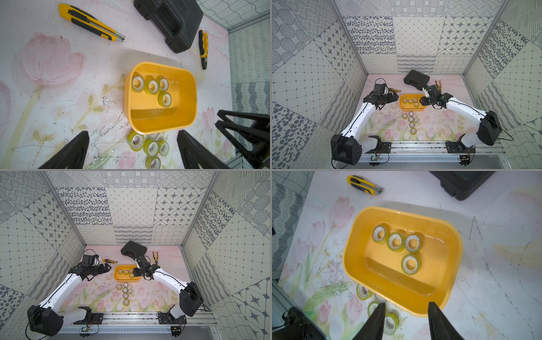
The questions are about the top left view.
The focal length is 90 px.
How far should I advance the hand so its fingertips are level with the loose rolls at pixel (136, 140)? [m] 0.110 meters.
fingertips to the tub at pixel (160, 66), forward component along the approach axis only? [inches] 7.2 inches.
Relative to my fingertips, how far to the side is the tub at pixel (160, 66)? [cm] 7.3 centimeters to the right.
